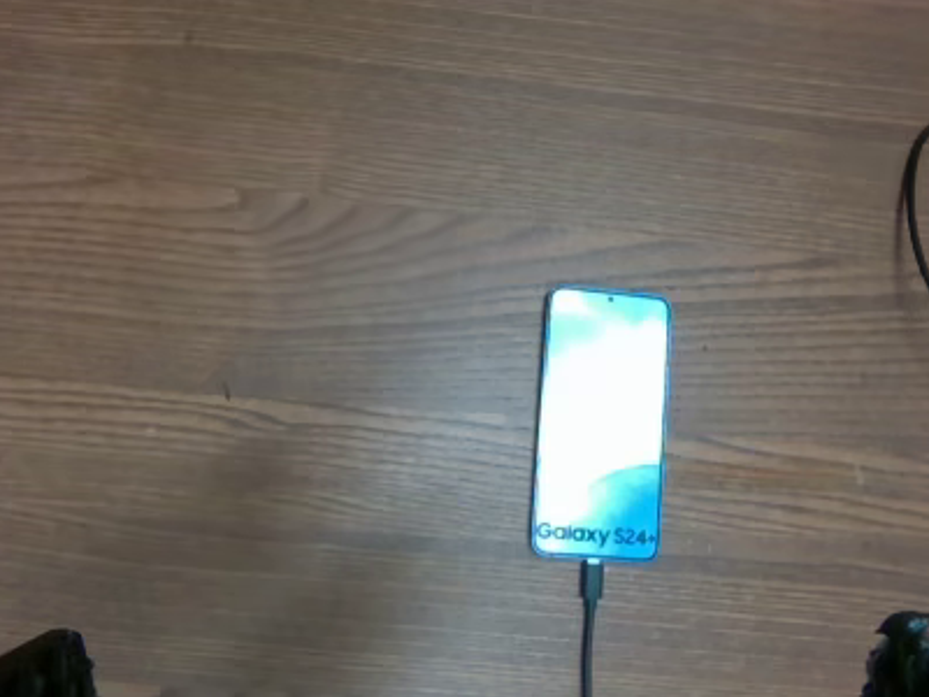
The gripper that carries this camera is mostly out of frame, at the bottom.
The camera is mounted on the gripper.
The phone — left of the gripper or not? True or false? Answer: false
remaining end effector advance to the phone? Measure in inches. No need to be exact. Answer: 13
